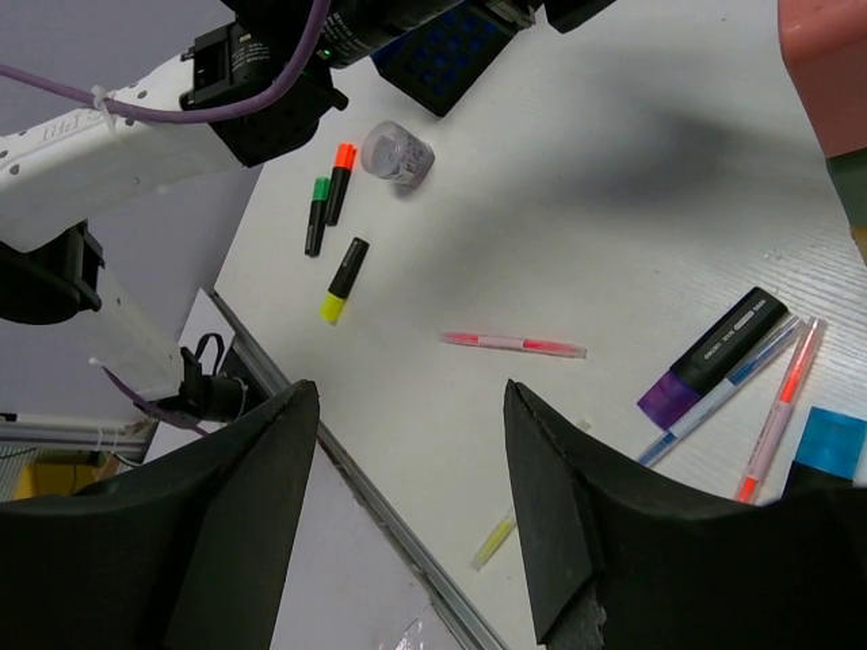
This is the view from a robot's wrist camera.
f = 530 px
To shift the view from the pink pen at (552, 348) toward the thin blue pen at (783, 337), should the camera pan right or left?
right
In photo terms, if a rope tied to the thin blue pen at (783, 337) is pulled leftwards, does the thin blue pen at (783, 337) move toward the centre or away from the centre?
toward the centre
